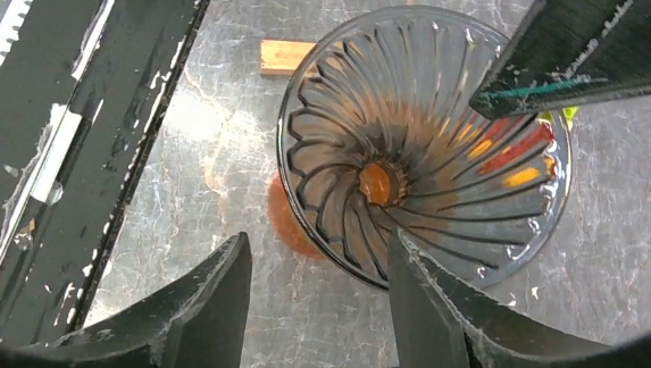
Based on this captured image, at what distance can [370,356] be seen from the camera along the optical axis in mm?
397

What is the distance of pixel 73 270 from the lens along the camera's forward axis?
35.6cm

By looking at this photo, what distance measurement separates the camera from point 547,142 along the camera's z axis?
0.191 metres

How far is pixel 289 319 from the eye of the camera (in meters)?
0.386

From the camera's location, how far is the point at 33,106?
14.28 inches

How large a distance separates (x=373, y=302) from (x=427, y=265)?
0.986 feet

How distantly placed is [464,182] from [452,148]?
0.62 inches

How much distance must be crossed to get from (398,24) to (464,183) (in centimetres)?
7.1

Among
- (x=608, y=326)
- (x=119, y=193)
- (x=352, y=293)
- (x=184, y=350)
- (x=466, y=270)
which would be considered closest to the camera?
(x=184, y=350)

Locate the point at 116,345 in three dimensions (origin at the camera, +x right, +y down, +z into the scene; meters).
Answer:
(-0.029, 0.022, 0.067)

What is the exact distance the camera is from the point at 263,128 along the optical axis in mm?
403

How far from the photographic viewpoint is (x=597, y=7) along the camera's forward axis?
0.521 feet

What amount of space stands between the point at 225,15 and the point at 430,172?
0.879 ft

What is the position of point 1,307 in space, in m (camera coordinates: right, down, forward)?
(-0.228, 0.087, 0.342)

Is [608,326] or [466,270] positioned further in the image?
[608,326]

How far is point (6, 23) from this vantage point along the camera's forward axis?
1.204ft

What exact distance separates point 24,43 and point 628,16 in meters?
0.390

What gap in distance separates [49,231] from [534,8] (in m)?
0.345

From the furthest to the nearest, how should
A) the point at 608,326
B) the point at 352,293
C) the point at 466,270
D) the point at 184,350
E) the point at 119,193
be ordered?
the point at 608,326 → the point at 352,293 → the point at 119,193 → the point at 466,270 → the point at 184,350

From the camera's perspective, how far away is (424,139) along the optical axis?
0.707ft

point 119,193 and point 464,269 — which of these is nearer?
point 464,269

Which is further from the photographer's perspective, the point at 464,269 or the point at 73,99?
the point at 73,99

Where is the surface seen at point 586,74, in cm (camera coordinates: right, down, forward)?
(9.0, -3.8, 16.9)
